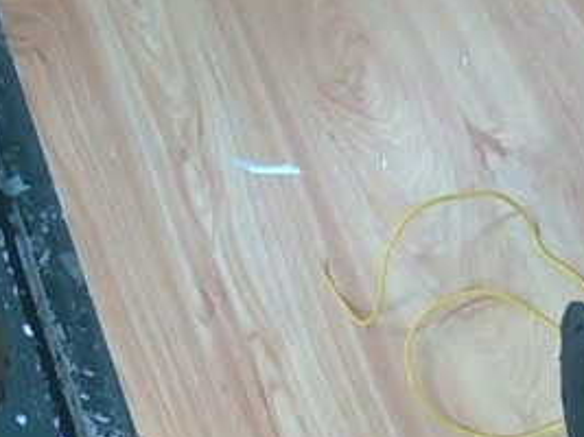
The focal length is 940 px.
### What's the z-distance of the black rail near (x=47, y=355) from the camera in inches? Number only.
18.4

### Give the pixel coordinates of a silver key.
not in this picture

